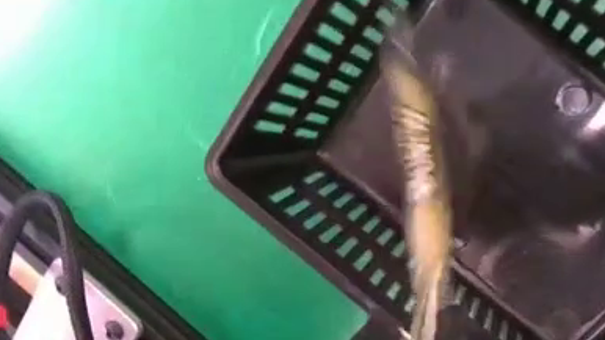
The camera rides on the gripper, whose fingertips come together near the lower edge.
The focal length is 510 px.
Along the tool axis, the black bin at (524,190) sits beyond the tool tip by 7.6 centimetres.
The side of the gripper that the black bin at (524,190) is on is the right.
